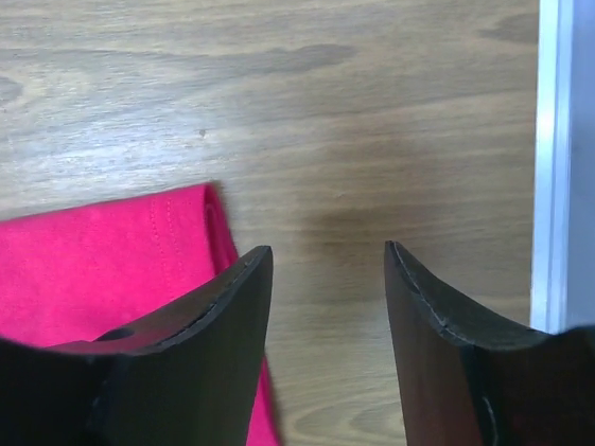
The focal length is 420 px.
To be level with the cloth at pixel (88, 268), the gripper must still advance 0.4 in.
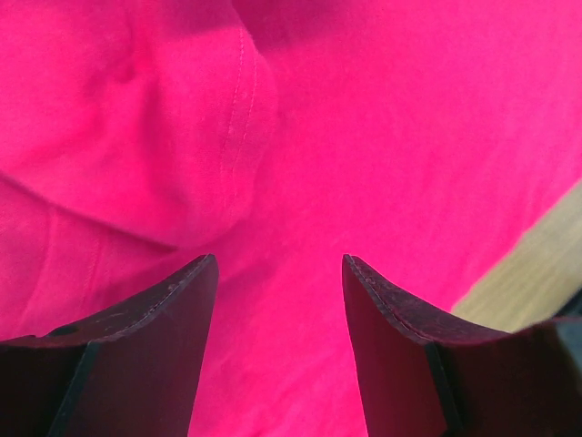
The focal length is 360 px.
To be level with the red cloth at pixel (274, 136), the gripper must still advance 2.8 in.
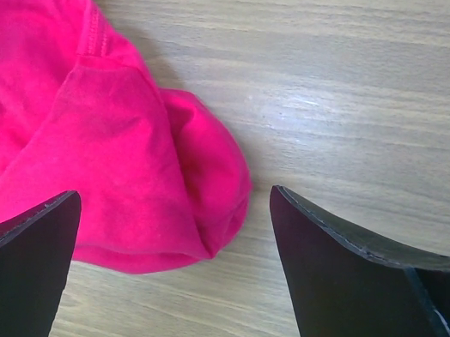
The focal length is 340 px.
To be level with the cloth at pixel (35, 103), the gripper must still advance 3.1 in.
